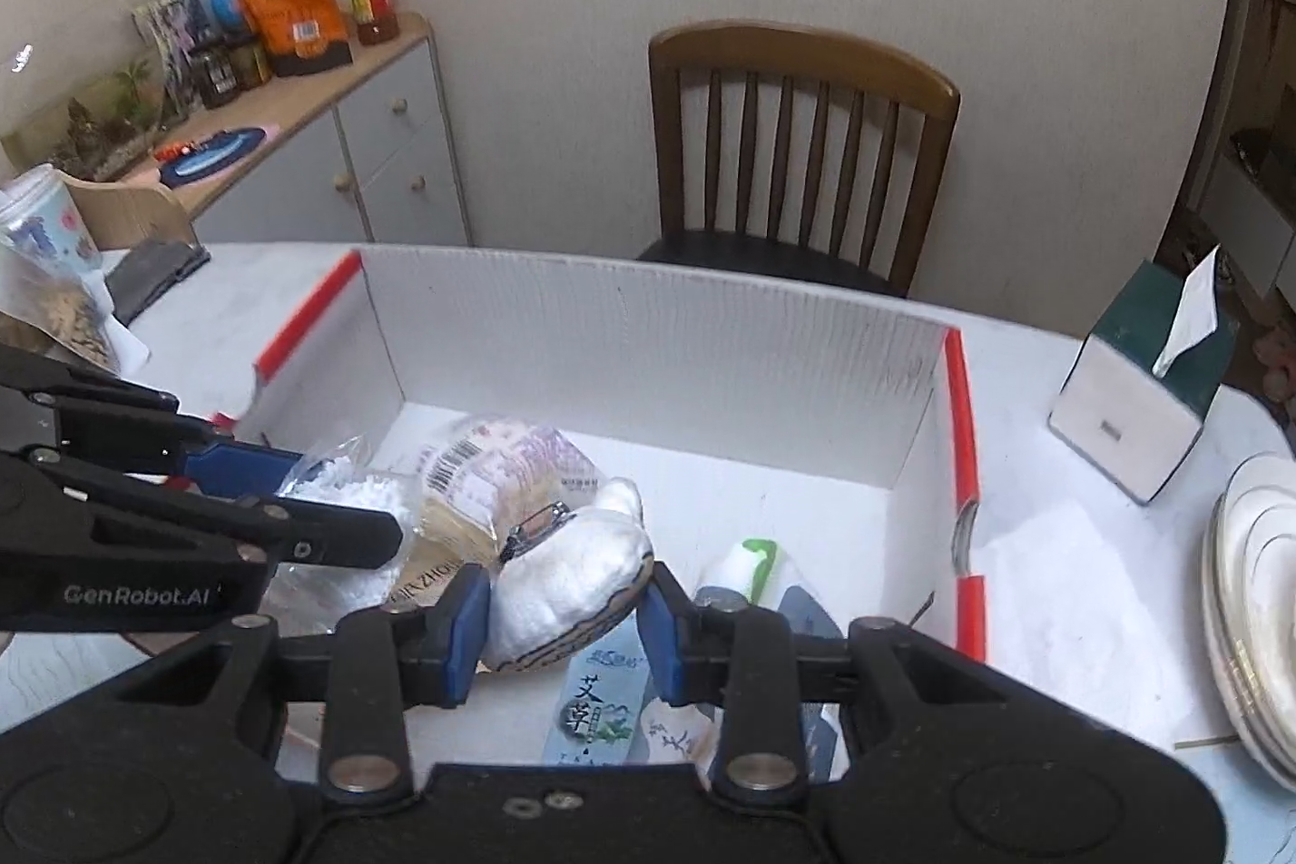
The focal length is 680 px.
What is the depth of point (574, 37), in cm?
92.8
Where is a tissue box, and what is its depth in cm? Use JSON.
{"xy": [1132, 420], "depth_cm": 27.3}
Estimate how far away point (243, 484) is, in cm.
20.3
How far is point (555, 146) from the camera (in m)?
1.081
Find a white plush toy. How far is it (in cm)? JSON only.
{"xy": [557, 596], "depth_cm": 12.9}
